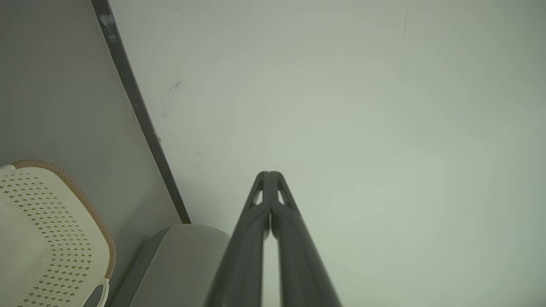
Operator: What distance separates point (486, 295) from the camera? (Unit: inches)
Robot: Close to 51.4 in.
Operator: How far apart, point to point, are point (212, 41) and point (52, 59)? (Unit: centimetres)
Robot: It's about 42.0 cm.
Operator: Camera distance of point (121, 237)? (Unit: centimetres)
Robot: Looks like 68.9 cm.
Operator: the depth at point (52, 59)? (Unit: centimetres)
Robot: I'd estimate 47.5 cm.
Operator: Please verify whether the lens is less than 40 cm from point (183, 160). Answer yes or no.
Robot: No.
